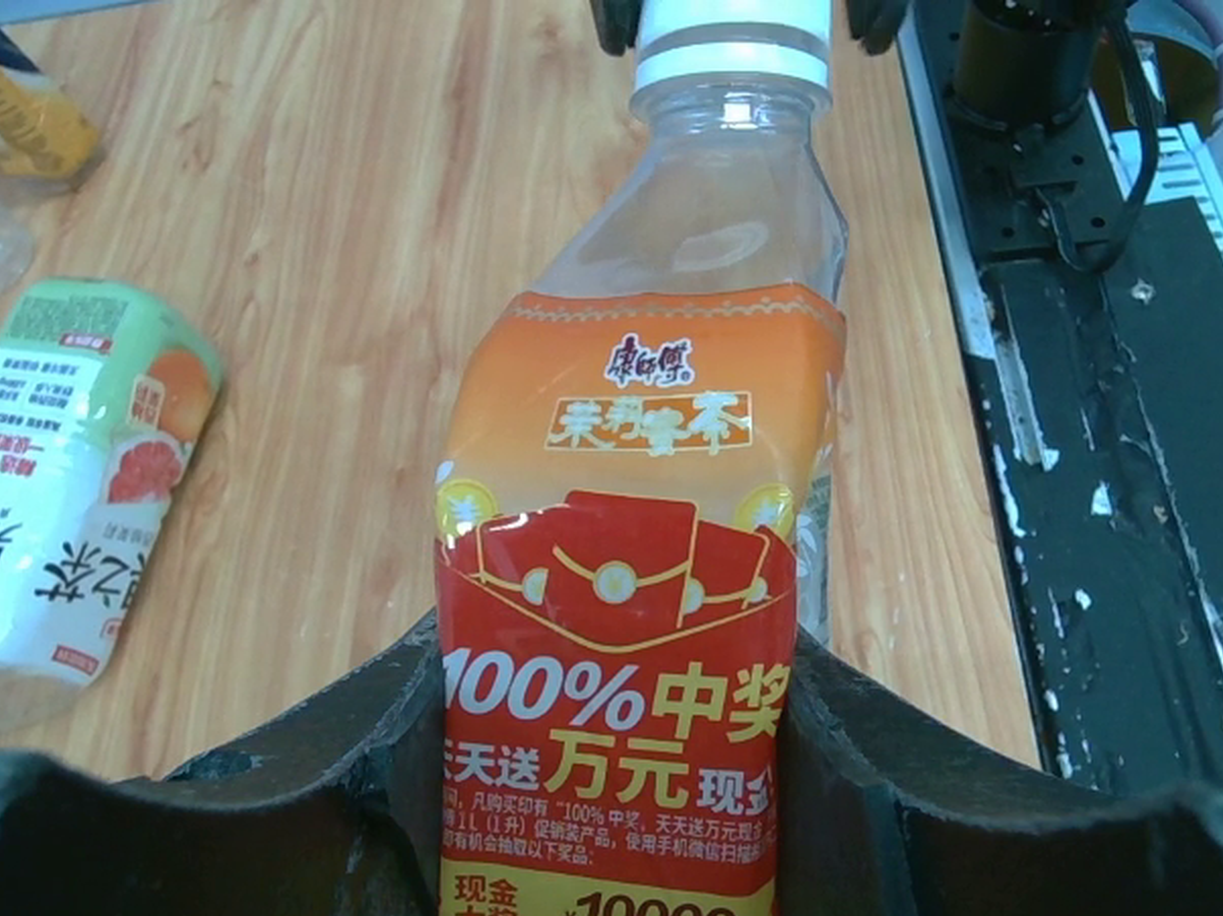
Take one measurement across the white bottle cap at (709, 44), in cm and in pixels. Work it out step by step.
Real size ≈ 2.8 cm
Edge pixels: (636, 44), (829, 44)
Size in pixels = 829 − 636 = 193 px
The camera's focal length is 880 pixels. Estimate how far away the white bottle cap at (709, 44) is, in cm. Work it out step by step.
Distance = focal length × real size / size in pixels = 880 × 2.8 / 193 = 12.8 cm
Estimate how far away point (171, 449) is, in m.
0.410
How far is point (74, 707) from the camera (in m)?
0.388
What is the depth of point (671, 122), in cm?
12.7
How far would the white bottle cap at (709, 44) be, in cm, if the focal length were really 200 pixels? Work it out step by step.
Distance = focal length × real size / size in pixels = 200 × 2.8 / 193 = 2.9 cm
